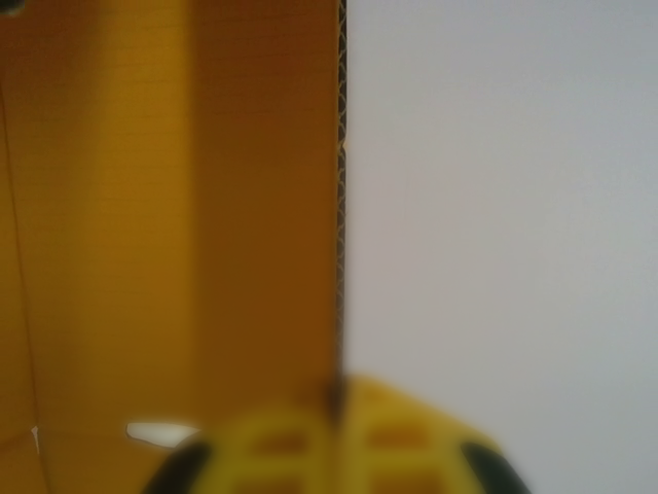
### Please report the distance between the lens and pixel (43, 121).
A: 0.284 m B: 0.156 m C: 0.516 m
B

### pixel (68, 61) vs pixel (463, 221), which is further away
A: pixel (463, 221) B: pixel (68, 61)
A

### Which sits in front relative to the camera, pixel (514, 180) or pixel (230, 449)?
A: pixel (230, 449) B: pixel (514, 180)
A

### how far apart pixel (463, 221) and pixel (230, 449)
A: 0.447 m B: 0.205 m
B

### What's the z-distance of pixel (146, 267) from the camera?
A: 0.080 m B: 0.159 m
B

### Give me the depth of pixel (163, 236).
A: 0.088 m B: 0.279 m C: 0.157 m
C

